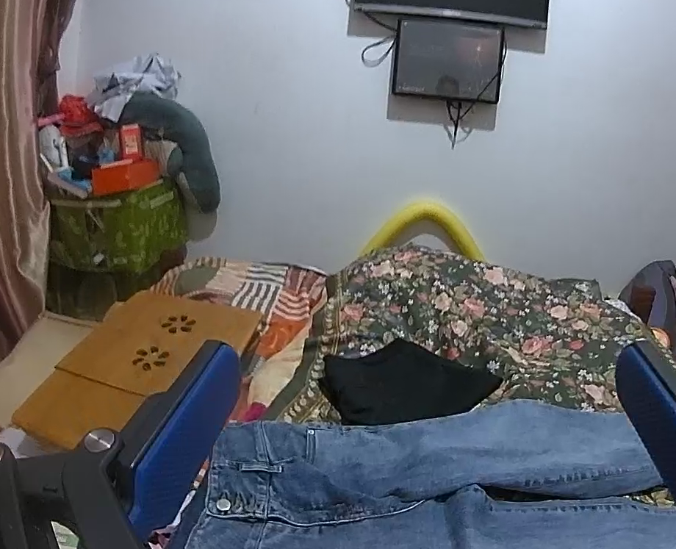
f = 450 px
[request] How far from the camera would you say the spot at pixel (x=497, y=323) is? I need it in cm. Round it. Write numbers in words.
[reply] eighty-seven centimetres
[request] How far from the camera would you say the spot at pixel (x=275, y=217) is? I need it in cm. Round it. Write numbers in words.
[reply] one hundred ninety centimetres
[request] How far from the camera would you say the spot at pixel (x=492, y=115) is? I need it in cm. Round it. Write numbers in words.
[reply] one hundred fifty-eight centimetres
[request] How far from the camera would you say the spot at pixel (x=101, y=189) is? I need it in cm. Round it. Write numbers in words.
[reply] one hundred forty-five centimetres
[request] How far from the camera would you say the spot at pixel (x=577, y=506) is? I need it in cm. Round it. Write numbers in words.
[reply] thirty-nine centimetres
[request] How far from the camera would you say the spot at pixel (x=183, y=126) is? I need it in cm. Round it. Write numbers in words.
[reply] one hundred sixty-four centimetres
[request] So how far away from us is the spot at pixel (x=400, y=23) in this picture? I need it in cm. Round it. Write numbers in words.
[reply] one hundred forty-six centimetres
